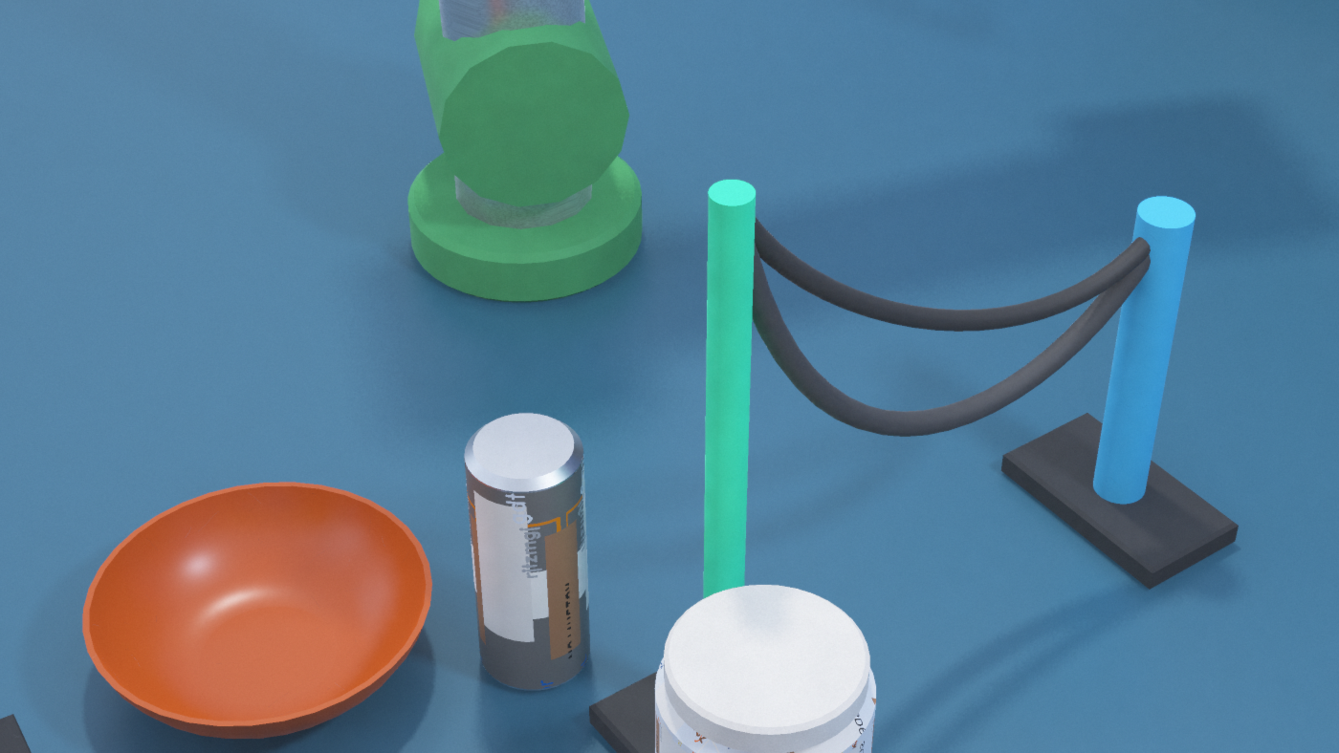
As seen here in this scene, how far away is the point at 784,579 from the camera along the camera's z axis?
108.9cm

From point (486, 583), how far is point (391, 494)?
0.164 meters

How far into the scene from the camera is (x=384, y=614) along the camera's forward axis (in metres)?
1.051

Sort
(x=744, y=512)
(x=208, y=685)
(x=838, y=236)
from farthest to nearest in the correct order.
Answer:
(x=838, y=236) > (x=208, y=685) > (x=744, y=512)

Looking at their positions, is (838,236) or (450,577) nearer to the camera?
(450,577)

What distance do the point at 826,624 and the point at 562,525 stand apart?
14.6 cm

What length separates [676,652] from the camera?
2.842 ft

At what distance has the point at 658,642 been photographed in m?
1.055

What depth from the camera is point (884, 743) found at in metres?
1.004

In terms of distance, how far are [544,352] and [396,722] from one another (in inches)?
11.29

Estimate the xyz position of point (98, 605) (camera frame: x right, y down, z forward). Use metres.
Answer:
(-0.269, 0.108, 1.022)

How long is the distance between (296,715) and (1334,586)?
51.5 centimetres

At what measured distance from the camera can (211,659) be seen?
3.413 feet

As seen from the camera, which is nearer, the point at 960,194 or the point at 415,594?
the point at 415,594

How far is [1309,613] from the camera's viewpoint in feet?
3.511

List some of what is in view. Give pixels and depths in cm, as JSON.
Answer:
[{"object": "bowl", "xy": [257, 609], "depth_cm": 106.7}, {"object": "jar", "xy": [764, 677], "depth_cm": 85.6}]

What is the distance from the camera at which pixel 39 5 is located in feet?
5.074

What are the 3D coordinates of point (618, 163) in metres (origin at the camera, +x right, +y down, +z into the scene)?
(-0.031, -0.130, 1.322)
